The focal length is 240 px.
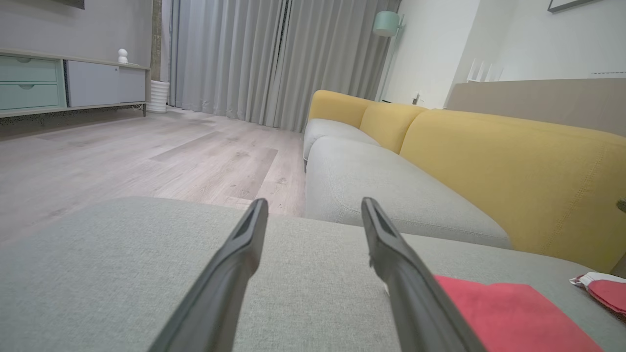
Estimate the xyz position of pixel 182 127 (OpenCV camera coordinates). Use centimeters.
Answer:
(-131.4, -59.1, 239.7)

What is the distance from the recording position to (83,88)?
166.8cm

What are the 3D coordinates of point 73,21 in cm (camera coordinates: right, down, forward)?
(-192.0, -132.3, 178.0)

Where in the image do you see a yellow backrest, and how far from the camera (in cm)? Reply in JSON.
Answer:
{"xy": [514, 171], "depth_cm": 76.3}

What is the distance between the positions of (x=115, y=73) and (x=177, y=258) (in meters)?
2.489

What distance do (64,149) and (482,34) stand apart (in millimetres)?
2777

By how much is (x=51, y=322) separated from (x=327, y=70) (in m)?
3.706

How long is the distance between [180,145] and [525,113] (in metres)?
2.195

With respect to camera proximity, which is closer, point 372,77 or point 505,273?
point 505,273

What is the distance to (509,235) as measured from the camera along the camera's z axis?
72.3 centimetres

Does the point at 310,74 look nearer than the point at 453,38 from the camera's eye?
No

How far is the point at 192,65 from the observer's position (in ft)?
10.875

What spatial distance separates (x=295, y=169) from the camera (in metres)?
1.911

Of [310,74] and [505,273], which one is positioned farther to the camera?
[310,74]

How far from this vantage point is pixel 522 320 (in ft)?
0.736

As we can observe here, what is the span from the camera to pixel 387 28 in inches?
108.72

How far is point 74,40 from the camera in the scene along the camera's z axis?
5.998ft

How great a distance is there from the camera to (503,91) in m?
1.253
